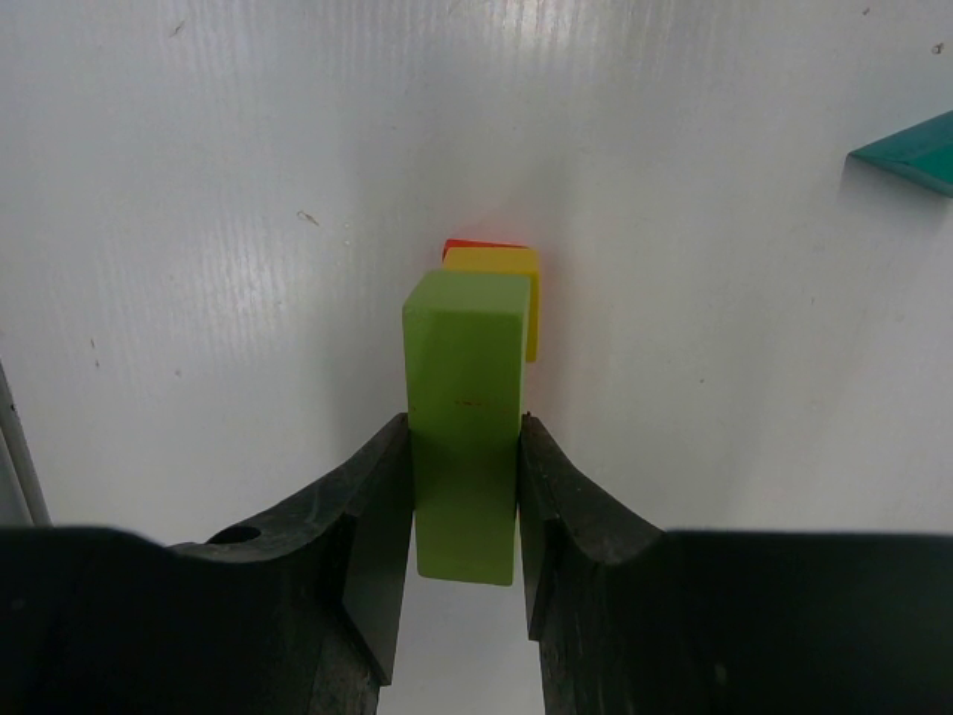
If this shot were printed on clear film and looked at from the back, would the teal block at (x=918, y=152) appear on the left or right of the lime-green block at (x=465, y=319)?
left
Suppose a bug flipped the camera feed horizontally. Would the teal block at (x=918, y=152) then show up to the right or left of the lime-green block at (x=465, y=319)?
left
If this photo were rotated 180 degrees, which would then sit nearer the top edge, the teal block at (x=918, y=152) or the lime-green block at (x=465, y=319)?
the lime-green block
